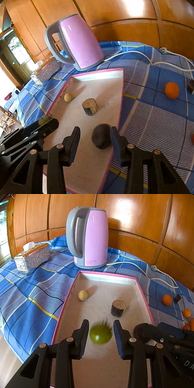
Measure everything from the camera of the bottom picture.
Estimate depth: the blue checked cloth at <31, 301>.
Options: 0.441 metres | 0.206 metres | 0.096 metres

0.206 metres

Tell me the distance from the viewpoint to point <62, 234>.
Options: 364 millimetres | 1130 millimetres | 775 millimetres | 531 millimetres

531 millimetres

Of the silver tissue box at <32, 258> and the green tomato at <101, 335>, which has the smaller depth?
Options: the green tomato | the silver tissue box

the green tomato

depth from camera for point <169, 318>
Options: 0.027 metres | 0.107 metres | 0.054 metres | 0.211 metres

0.211 metres

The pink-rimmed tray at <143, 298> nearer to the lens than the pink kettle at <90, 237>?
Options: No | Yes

Yes

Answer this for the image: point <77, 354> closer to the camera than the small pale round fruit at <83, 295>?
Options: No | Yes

Yes

